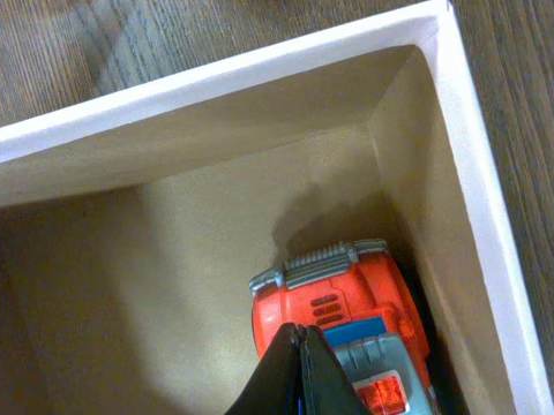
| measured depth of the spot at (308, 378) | 6.7 cm |
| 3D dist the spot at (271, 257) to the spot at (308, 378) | 10.4 cm |
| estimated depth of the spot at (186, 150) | 12.0 cm |
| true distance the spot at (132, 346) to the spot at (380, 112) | 15.3 cm |
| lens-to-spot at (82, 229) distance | 18.0 cm |
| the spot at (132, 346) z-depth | 18.1 cm |
